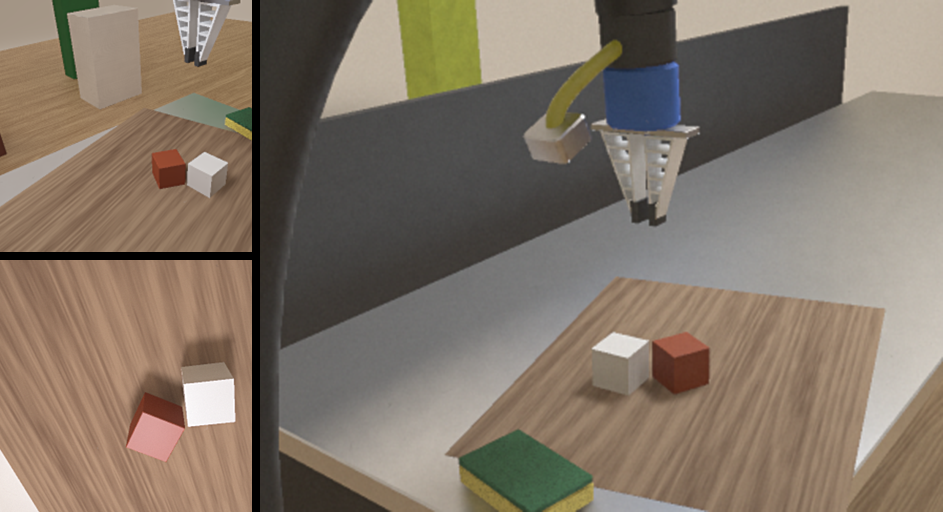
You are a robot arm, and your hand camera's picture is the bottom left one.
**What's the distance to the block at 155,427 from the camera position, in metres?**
Approximately 0.271m

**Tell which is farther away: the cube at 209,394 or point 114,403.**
Point 114,403

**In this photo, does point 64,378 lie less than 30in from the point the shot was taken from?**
Yes

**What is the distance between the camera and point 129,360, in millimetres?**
Approximately 293mm

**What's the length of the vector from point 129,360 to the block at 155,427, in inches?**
Approximately 2.8in

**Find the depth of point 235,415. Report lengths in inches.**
Approximately 12.0in

